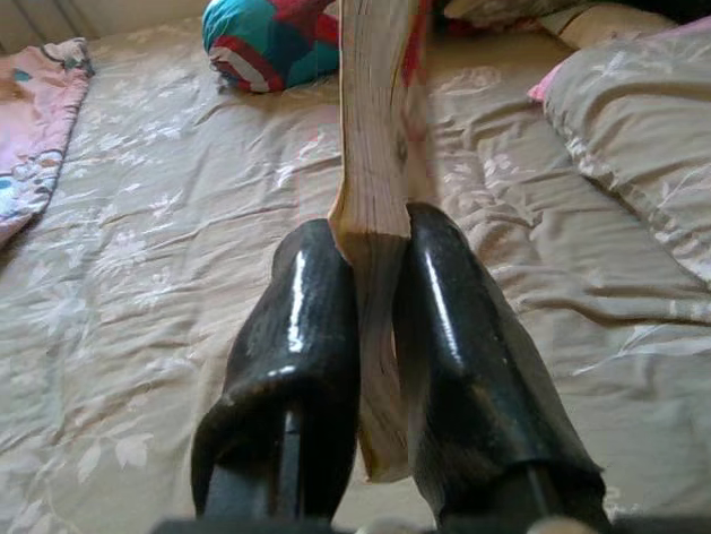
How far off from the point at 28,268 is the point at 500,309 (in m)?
0.739

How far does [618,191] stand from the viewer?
1.772ft

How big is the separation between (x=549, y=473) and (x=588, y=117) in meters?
0.629

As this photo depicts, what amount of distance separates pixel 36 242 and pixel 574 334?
73.9 centimetres

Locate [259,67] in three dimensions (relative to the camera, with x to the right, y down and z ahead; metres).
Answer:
(-0.181, -0.374, 0.830)

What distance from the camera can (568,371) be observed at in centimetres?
41.2

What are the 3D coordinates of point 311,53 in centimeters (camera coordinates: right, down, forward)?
(-8.4, -40.0, 83.3)

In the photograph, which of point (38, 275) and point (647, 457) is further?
point (38, 275)

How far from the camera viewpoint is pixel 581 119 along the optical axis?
59.3 cm

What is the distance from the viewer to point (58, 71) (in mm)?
1015

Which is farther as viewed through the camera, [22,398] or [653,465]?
[22,398]

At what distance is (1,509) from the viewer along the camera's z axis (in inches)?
15.69

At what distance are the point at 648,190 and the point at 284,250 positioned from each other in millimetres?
549

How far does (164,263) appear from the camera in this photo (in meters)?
0.602

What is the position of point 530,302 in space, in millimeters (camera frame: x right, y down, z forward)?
(184, 38, 472)

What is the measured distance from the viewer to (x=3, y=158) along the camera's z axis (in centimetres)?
81.4

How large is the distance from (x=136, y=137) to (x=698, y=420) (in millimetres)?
928

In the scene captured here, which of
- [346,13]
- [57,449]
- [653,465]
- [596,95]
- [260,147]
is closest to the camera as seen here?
[346,13]

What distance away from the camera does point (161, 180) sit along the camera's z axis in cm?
74.2

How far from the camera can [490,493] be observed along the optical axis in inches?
2.67

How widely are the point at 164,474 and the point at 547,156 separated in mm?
617

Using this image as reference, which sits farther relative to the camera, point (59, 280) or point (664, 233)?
point (59, 280)

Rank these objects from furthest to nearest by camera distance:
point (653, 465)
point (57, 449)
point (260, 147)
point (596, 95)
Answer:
point (260, 147), point (596, 95), point (57, 449), point (653, 465)
